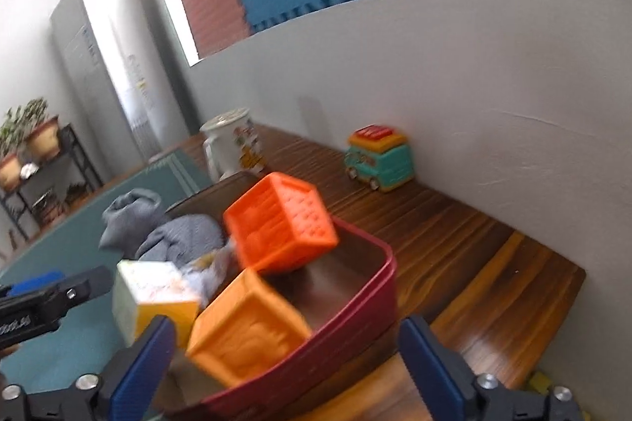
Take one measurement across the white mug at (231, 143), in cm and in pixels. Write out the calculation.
True size ≈ 9.0 cm
Opposite edges: (204, 150), (259, 138)
Size in the image = sqrt((259 - 204)^2 + (150 - 138)^2) = 56 px
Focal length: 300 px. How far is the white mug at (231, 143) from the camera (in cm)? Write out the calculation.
Depth = focal length * true size / size in the image = 300 * 9.0 / 56 = 48.2 cm
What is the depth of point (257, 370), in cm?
15.8
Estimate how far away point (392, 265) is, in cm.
17.8
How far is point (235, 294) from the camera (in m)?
0.17
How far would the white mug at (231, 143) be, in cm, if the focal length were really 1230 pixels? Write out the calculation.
Depth = focal length * true size / size in the image = 1230 * 9.0 / 56 = 197.7 cm
